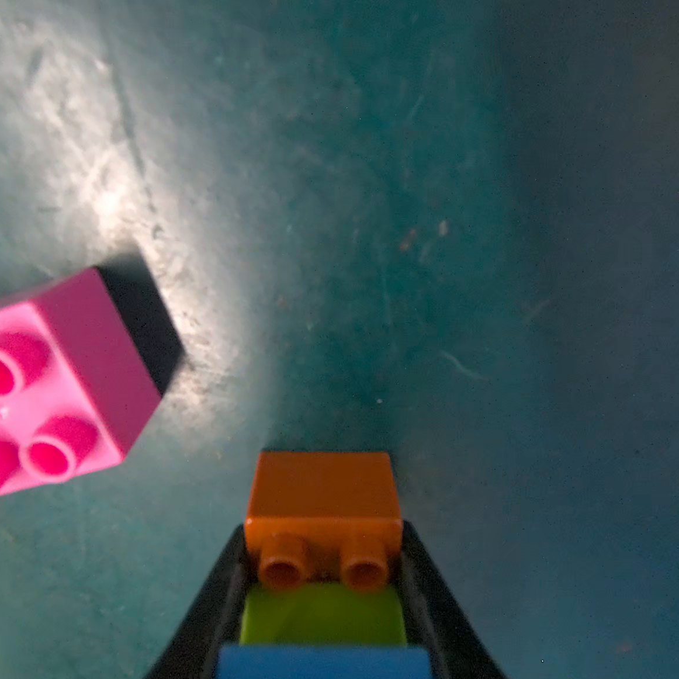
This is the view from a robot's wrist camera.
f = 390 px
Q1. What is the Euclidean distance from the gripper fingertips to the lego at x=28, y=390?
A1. That's about 0.074 m.

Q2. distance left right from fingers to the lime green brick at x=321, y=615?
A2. Should be 0.003 m left.

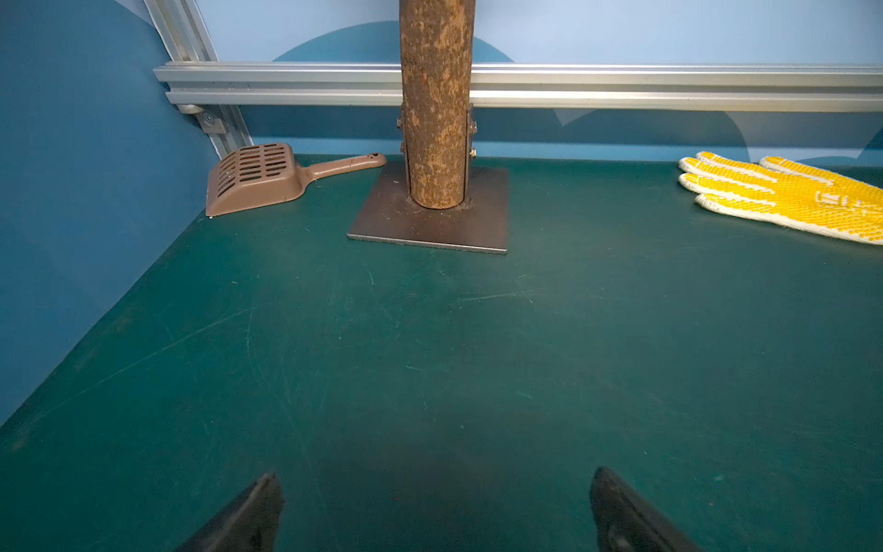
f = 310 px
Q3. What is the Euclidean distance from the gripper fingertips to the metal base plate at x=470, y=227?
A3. That's about 0.211 m.

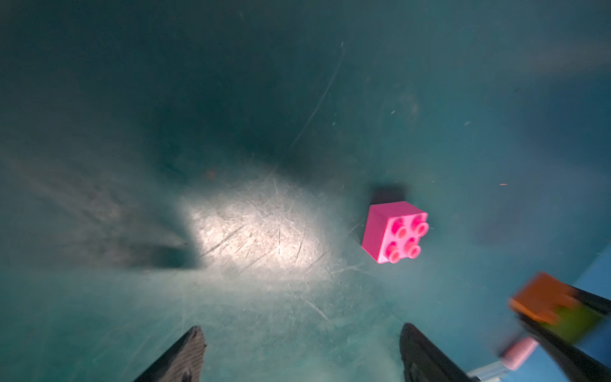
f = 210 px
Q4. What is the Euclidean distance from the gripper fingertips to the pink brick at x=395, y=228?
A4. That's about 0.075 m.

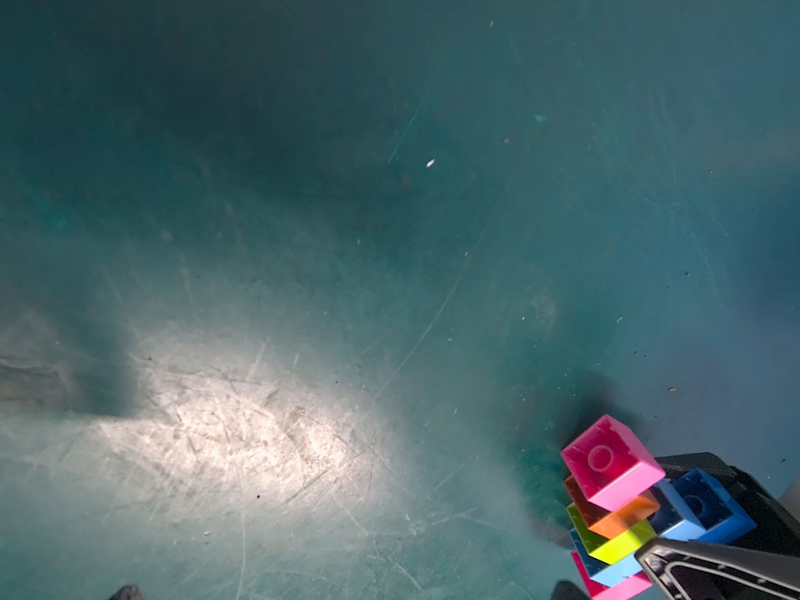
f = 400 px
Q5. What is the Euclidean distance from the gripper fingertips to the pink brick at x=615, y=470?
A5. That's about 0.165 m.

